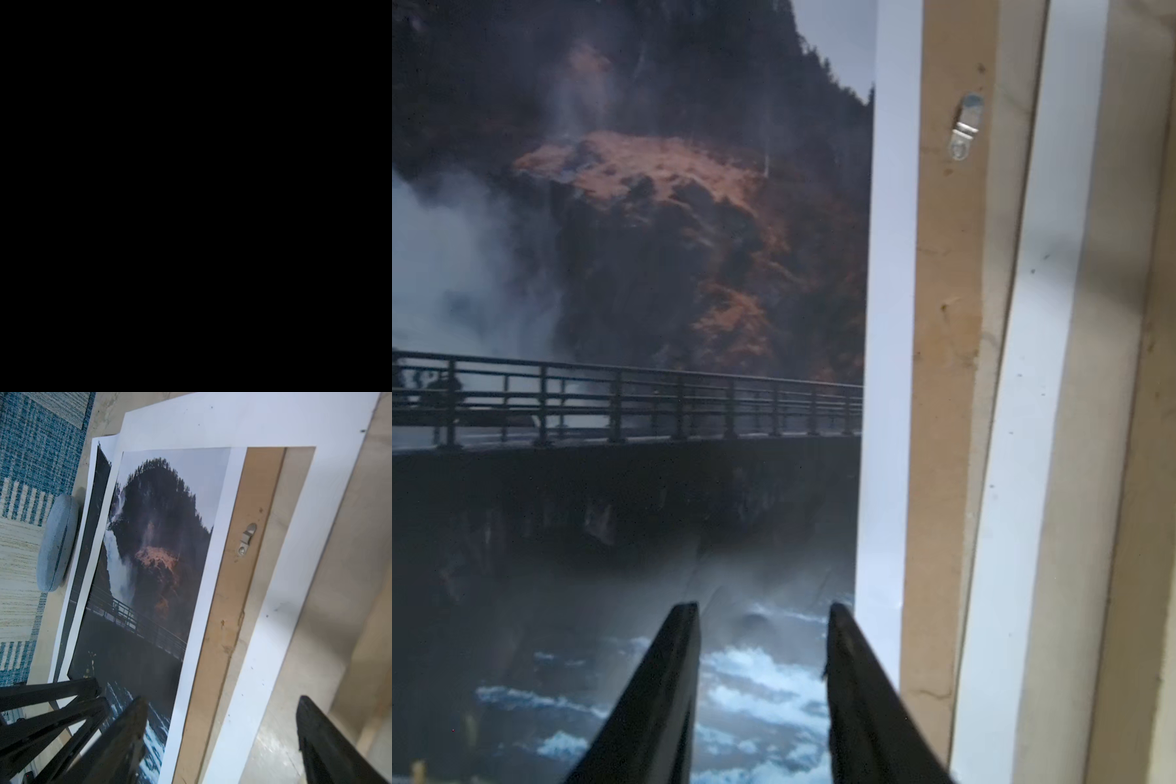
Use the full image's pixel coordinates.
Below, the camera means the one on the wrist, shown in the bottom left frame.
**Question:** Is the gripper more to the left than the white mat board at pixel (x=284, y=562) is? Answer yes or no.
**Answer:** yes

**Question:** Advance the TCP 9 centimetres along its approach direction: would it remain short of the white mat board at pixel (x=284, y=562)? Answer yes or no.
**Answer:** no

**Question:** In the eye-in-hand camera, how far vertically is the white mat board at pixel (x=284, y=562) from the gripper's approach line? (Unit: cm) Spell it out.
**Answer:** four centimetres up

